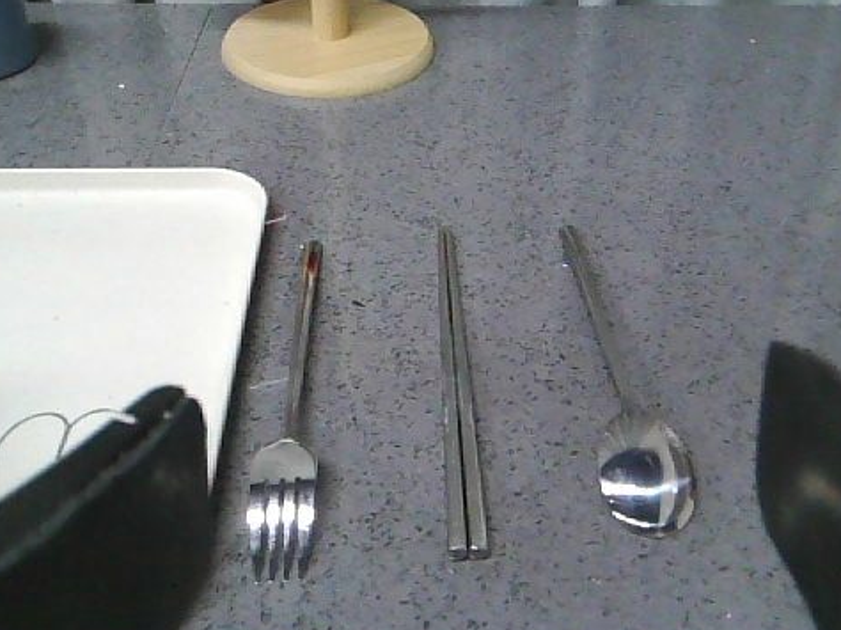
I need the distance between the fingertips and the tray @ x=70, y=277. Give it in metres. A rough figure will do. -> 0.36 metres.
